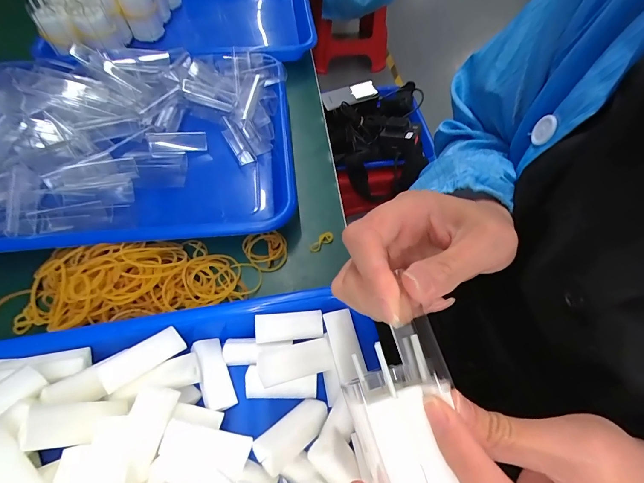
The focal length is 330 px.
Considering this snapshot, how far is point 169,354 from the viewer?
0.21m

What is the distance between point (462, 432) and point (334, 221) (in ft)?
0.67

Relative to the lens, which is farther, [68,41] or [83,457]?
[68,41]

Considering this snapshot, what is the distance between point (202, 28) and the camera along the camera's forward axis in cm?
53.3

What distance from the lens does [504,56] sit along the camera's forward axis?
11.12 inches

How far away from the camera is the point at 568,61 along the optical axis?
217 mm

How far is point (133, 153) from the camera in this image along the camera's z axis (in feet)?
1.02

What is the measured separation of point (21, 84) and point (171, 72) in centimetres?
13.2

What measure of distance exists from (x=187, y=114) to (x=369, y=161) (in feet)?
1.31

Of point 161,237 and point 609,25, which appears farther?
point 161,237

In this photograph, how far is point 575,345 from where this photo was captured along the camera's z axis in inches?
6.68

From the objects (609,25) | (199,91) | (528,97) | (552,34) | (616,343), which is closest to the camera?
(616,343)

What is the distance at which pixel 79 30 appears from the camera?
14.35 inches

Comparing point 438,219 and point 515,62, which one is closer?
point 438,219

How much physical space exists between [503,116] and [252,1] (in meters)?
0.45

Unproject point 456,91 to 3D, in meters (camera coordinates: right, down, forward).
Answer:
(0.147, -0.163, 0.364)

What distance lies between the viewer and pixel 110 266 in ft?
0.79

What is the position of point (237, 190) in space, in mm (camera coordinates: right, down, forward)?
(-80, -48, 319)

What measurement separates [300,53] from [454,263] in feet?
1.17

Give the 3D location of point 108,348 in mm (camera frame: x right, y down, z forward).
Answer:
(-136, 68, 213)

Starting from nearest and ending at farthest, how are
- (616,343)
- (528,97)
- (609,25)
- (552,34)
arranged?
(616,343) < (609,25) < (552,34) < (528,97)

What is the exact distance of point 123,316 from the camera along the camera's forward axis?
0.23m

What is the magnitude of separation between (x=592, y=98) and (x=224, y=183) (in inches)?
11.19
